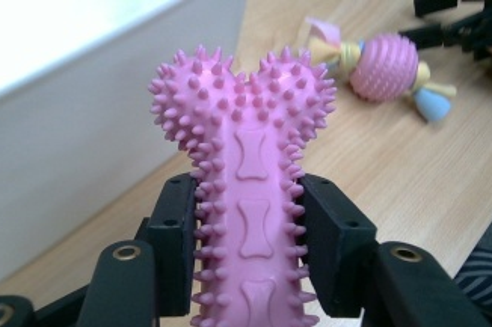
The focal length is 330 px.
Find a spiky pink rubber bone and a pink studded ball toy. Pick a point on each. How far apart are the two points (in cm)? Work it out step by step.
Spiky pink rubber bone: pixel (242, 122), depth ≈ 9.3 cm
Pink studded ball toy: pixel (379, 64), depth ≈ 27.8 cm
Difference across the image ≈ 15.7 cm
Depth difference = 27.8 − 9.3 = 18.5 cm
Straight-line distance = √(difference across the image² + depth difference²) = √(15.7² + 18.5²) = 24.3 cm
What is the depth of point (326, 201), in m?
0.083
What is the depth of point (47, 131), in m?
0.136
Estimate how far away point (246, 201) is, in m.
0.084
